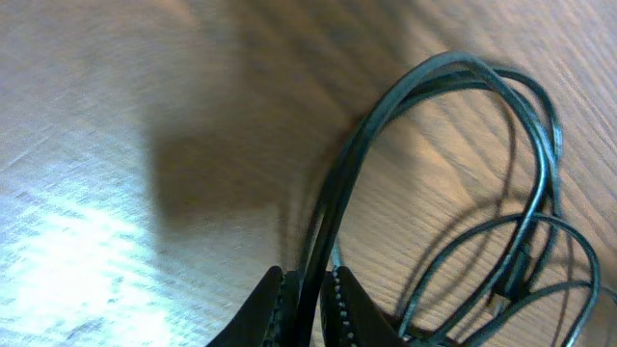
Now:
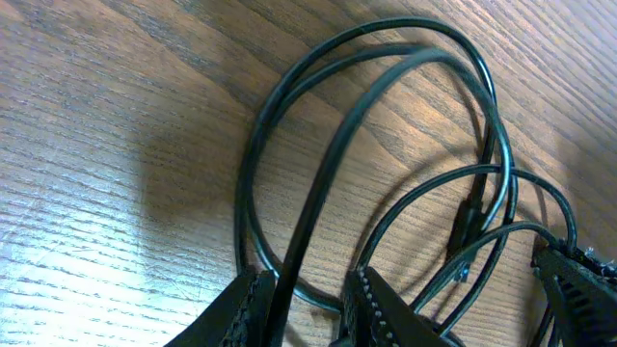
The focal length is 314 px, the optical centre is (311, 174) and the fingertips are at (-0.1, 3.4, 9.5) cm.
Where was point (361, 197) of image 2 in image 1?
[426, 223]
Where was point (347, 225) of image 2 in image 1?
[410, 249]
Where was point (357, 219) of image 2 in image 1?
[420, 244]
